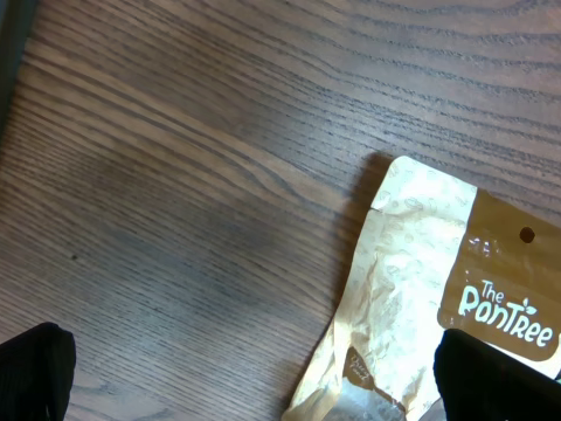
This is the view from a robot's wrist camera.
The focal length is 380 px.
**Is the gripper going to be short of the tan Pantree snack bag at pixel (468,267) even after moving 3cm in the direction it points?**
yep

**On which side, left or right, of the fingers is the tan Pantree snack bag at pixel (468,267)?**
right

